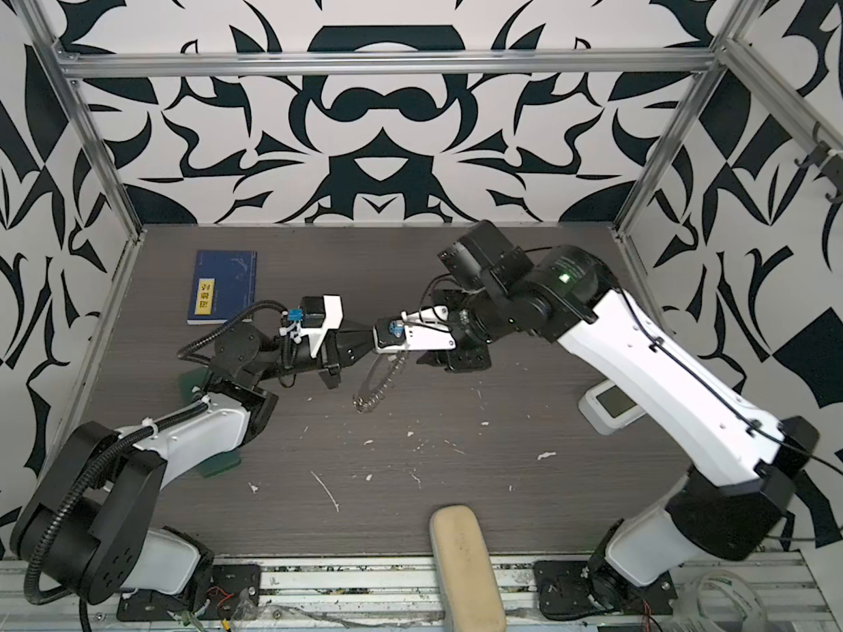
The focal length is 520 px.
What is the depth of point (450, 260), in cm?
55.1
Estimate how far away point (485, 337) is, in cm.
57.9
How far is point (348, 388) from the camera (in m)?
0.695
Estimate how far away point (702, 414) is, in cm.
42.8
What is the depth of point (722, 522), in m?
0.442
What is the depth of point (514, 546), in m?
0.799
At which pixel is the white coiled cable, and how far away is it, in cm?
(756, 618), 70.5 cm
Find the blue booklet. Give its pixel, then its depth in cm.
(224, 286), 110.3 cm
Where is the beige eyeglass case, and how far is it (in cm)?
(472, 610), 71.1 cm
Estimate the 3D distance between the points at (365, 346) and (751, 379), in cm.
69.5
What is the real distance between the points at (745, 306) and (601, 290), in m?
0.613
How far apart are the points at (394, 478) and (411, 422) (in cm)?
10.4
